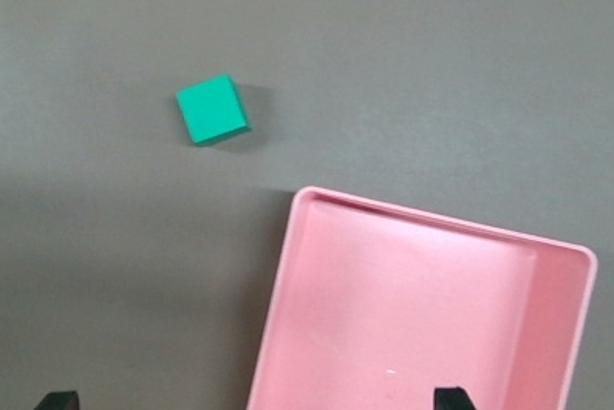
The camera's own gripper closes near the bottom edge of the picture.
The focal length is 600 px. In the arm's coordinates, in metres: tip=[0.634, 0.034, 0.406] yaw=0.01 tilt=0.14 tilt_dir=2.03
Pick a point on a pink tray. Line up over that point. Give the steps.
Pink tray: pixel (398, 302)
Going straight down, the gripper lands at: (309, 249)
Offset right in the picture ≈ 0.082 m
Offset up in the picture ≈ -0.051 m
Picture right, in the arm's axes = (cos(yaw), sin(yaw)) = (cos(0.01), sin(0.01)) = (1.000, 0.010)
Picture up, in the arm's axes = (-sin(yaw), cos(yaw)) = (-0.010, 1.000)
Move = offset right × picture right + offset up × picture up = 0.082 × (1.000, 0.010) + (-0.051) × (-0.010, 1.000) = (0.083, -0.050) m
New position = tip + move = (0.634, 0.034) + (0.083, -0.050) = (0.717, -0.016) m
Length of the move = √(0.083² + (-0.050)²) = 0.097 m
Already lined up (within 0.02 m)? 0.097 ≥ 0.02, so no
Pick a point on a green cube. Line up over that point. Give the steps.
Green cube: pixel (209, 104)
Going straight down, the gripper lands at: (309, 249)
Offset right in the picture ≈ -0.085 m
Offset up in the picture ≈ 0.133 m
Picture right, in the arm's axes = (cos(yaw), sin(yaw)) = (cos(0.01), sin(0.01)) = (1.000, 0.010)
Picture up, in the arm's axes = (-sin(yaw), cos(yaw)) = (-0.010, 1.000)
Move = offset right × picture right + offset up × picture up = -0.085 × (1.000, 0.010) + 0.133 × (-0.010, 1.000) = (-0.086, 0.132) m
New position = tip + move = (0.634, 0.034) + (-0.086, 0.132) = (0.548, 0.166) m
Length of the move = √((-0.086)² + 0.132²) = 0.158 m
Already lined up (within 0.02 m)? 0.158 ≥ 0.02, so no
